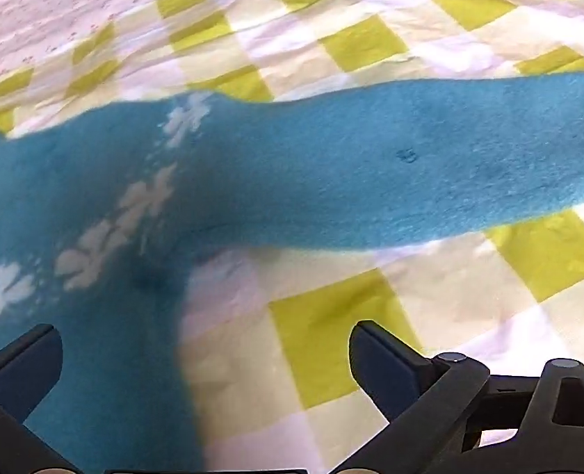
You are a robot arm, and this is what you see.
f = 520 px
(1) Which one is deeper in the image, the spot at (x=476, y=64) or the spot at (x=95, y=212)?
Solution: The spot at (x=476, y=64), by depth.
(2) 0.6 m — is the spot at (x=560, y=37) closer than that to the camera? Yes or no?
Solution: Yes
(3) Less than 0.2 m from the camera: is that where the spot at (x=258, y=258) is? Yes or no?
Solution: No
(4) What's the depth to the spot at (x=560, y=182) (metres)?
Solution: Its depth is about 0.249 m.
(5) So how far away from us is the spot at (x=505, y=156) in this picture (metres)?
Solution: Roughly 0.266 m from the viewpoint.
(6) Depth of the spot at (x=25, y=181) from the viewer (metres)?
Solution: Depth: 0.340 m.
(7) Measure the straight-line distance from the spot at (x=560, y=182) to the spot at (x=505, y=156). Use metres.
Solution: About 0.035 m, straight-line.
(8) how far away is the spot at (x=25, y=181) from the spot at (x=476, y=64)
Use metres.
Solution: They're about 0.339 m apart.
